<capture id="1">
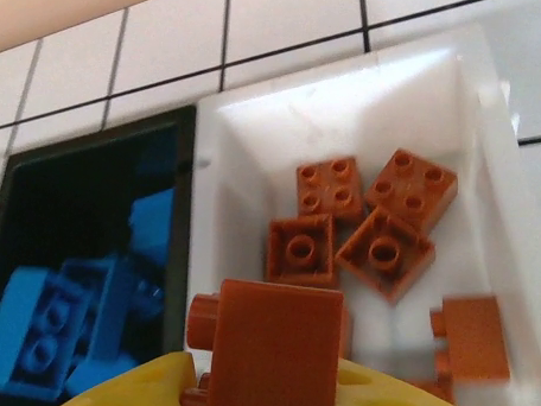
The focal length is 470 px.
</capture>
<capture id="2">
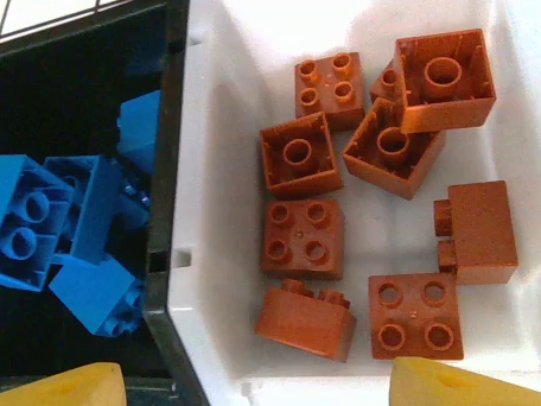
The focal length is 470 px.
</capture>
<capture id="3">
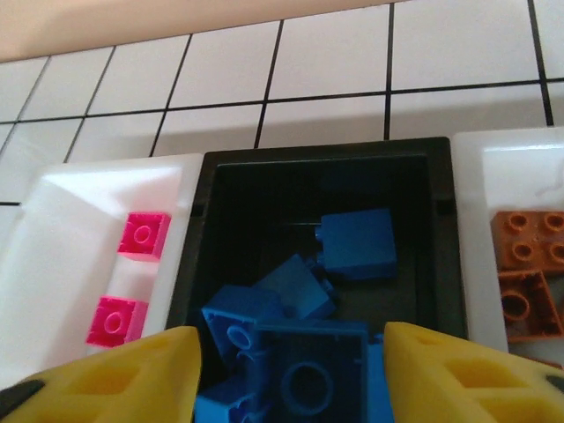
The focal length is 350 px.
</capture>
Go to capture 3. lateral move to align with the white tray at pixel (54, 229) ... Left 15.0 centimetres.
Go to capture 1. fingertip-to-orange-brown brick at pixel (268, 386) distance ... 3.5 centimetres.
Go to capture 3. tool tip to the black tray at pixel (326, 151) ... 9.8 centimetres.
